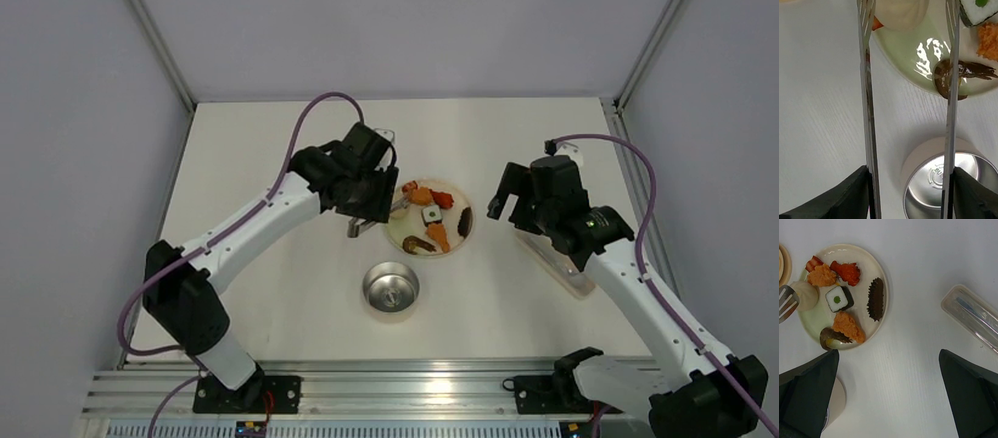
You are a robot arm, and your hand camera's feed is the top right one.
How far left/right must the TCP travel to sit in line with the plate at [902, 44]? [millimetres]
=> 14 millimetres to the left
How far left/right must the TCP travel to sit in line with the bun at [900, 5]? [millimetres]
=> 12 millimetres to the left
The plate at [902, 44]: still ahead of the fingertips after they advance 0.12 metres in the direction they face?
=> Yep
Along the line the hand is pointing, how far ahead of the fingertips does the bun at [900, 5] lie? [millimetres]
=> About 153 millimetres
